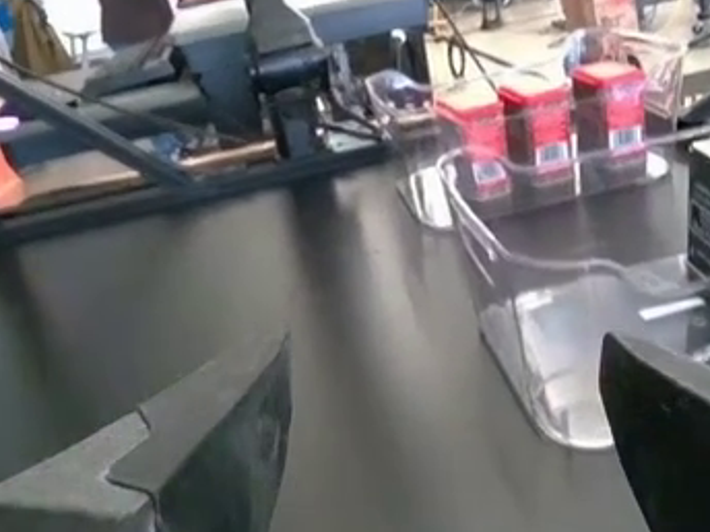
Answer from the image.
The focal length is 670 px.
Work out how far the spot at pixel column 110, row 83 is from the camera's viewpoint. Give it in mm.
Its depth is about 1077 millimetres.

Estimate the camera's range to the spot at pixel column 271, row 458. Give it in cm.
It's 9.5 centimetres away.

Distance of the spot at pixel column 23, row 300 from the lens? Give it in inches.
24.0 inches or so.

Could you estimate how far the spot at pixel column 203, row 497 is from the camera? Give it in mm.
The depth is 72 millimetres.

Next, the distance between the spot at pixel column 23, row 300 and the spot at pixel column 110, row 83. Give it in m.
approx 0.576 metres

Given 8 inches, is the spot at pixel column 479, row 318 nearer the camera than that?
nope

